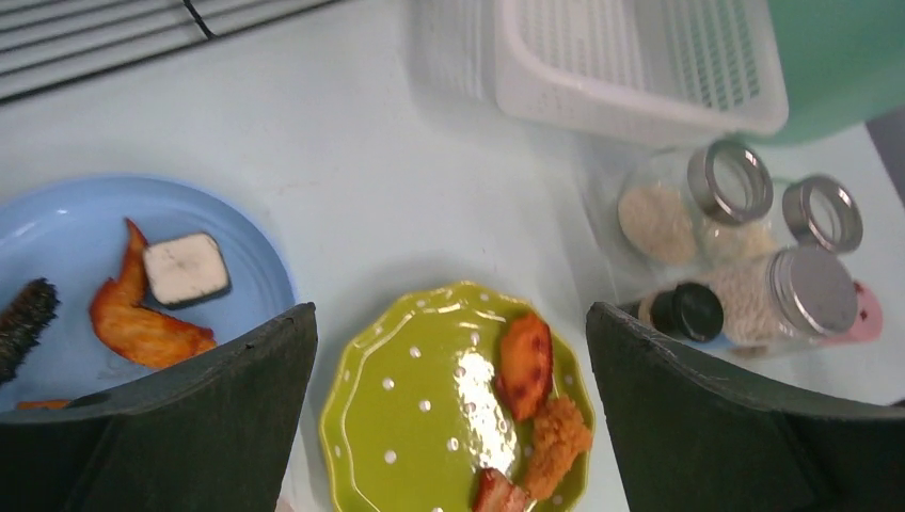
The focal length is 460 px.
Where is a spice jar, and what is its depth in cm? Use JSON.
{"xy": [696, 192], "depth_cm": 34.1}
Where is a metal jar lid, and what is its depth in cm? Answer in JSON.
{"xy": [730, 184], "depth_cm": 34.7}
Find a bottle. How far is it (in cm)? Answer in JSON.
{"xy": [680, 309], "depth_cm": 29.3}
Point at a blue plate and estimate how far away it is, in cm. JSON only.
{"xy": [61, 223], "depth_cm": 27.9}
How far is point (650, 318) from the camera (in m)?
0.32
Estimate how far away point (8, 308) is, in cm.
24.8
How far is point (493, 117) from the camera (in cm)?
41.9
